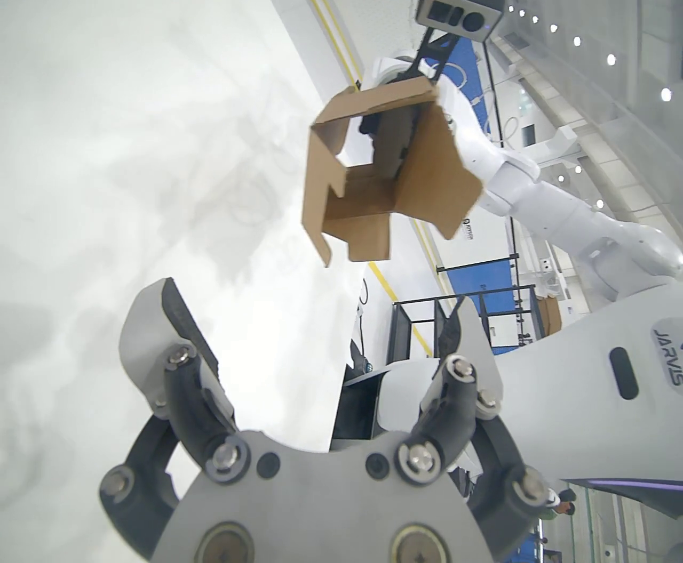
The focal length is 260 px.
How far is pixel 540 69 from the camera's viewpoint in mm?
4220

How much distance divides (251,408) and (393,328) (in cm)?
208.4

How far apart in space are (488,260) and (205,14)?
4.167m

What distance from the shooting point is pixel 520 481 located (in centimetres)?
6.2

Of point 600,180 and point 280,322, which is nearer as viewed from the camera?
point 280,322

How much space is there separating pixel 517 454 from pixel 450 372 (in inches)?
1.12

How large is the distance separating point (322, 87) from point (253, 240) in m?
2.141

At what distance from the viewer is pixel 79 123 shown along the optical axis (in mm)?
188

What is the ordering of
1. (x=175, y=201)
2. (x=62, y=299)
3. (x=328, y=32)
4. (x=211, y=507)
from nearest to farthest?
(x=211, y=507) < (x=62, y=299) < (x=175, y=201) < (x=328, y=32)

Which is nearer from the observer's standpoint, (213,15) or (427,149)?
(427,149)

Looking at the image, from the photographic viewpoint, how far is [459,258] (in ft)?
12.473

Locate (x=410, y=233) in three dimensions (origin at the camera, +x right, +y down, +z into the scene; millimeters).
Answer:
(1051, -663, 3215)

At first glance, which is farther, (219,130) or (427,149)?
(219,130)

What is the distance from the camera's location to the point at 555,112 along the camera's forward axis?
13.514ft

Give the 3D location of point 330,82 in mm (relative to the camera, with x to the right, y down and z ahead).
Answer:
(27, -1675, 2040)

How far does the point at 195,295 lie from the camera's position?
25.6cm

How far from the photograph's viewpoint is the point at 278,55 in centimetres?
44.3

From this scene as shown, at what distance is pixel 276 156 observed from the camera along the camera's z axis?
0.403 m

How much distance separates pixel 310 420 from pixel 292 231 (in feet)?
0.964

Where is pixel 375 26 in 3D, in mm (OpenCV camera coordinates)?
(438, -2338, 2158)

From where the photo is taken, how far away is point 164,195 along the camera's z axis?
24.3cm

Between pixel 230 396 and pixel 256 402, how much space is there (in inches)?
1.59

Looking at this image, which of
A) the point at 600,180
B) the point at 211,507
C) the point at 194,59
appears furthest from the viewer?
the point at 600,180
